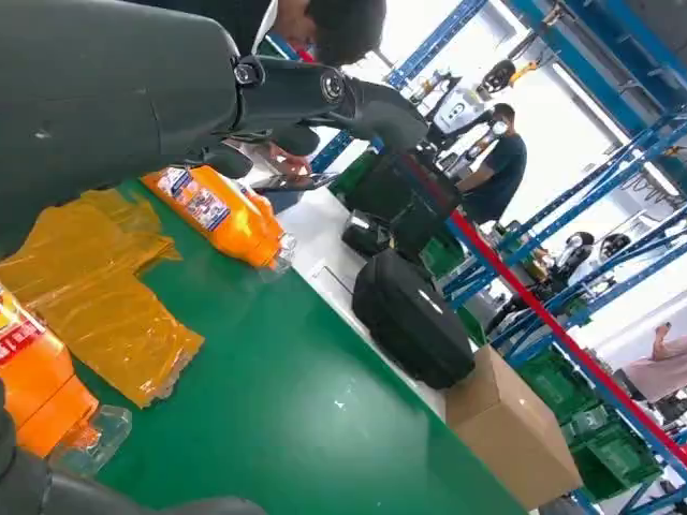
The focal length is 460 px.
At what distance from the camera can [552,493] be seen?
0.823 meters

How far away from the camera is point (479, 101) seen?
113.49 inches

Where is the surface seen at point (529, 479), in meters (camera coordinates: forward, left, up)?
(0.823, -0.328, -0.392)

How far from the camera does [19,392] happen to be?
271 mm

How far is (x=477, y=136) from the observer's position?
3.079 meters

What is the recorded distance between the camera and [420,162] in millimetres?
2132

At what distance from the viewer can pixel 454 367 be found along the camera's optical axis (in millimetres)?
880

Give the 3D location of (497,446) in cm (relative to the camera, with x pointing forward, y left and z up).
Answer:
(81.9, -27.0, -33.4)

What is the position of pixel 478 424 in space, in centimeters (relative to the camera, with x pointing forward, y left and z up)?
(81.6, -23.5, -29.3)

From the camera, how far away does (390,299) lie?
861mm

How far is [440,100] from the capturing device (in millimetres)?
3006

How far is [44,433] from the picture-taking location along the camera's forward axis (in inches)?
11.11
